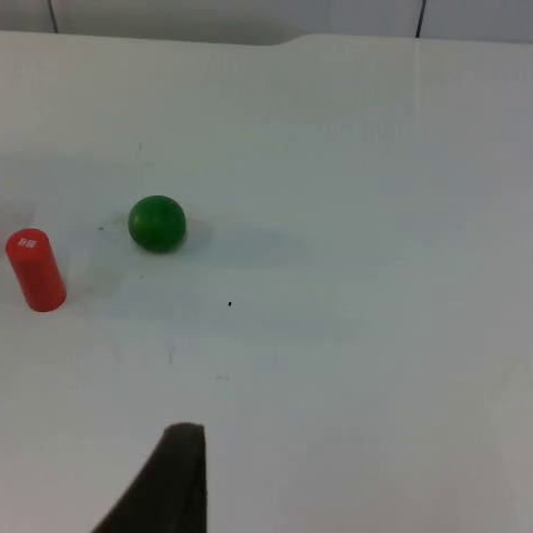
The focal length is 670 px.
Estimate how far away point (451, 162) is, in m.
0.600
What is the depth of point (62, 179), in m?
0.595
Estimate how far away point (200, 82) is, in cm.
68.8
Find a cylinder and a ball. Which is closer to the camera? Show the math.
Cylinder: pixel (29, 250), depth: about 45.7 cm
Ball: pixel (158, 219), depth: about 51.2 cm
Comparison: 45.7 < 51.2
Answer: cylinder
